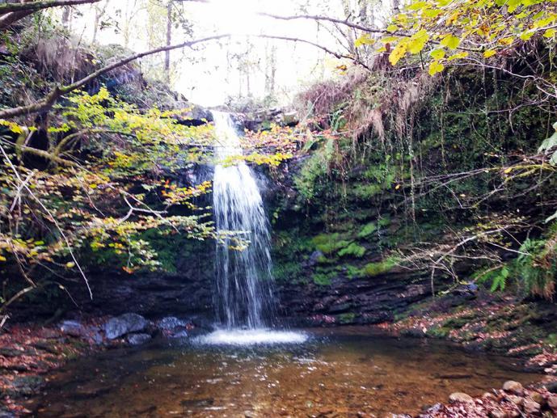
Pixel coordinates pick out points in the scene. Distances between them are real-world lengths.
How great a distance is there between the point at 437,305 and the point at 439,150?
11.2 feet

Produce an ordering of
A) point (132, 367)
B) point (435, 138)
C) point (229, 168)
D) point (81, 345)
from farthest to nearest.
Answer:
1. point (229, 168)
2. point (435, 138)
3. point (81, 345)
4. point (132, 367)

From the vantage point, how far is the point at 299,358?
5.23 metres

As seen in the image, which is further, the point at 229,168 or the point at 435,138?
the point at 229,168

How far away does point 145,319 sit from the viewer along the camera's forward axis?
7473 mm

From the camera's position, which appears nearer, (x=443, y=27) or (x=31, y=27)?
(x=443, y=27)

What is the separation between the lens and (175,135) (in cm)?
522

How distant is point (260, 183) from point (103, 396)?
6.22m

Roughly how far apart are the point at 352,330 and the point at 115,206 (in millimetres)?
5839

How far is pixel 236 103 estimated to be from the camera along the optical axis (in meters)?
12.0

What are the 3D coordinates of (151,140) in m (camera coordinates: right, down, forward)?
(-1.92, -1.04, 5.18)

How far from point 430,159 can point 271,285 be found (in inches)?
192

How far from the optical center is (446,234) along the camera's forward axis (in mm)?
7559

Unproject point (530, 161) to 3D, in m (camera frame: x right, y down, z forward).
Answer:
(3.86, -0.73, 5.24)

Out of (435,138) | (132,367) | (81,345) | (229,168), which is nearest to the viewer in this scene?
(132,367)

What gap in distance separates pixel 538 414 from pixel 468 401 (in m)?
0.55

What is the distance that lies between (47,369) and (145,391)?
191 centimetres

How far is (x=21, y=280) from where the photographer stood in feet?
22.2

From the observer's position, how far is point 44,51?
277 inches

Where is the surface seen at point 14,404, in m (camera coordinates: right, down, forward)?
(-2.80, 2.08, 3.63)

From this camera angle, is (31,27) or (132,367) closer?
(132,367)

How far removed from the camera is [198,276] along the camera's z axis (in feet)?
28.2

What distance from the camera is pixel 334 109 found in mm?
9400
